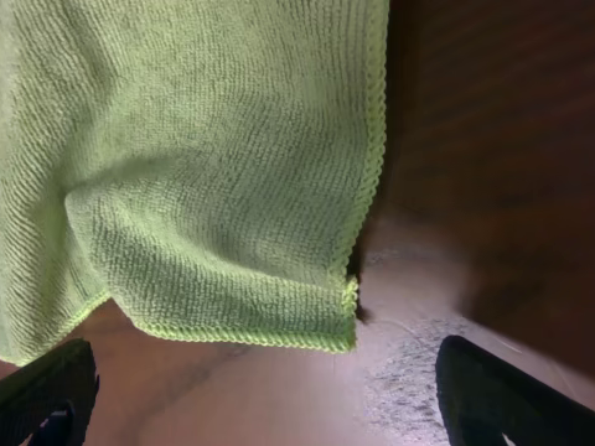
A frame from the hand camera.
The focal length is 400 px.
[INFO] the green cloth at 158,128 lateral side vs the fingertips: left
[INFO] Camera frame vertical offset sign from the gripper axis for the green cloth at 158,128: up
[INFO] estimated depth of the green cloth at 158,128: 15 centimeters
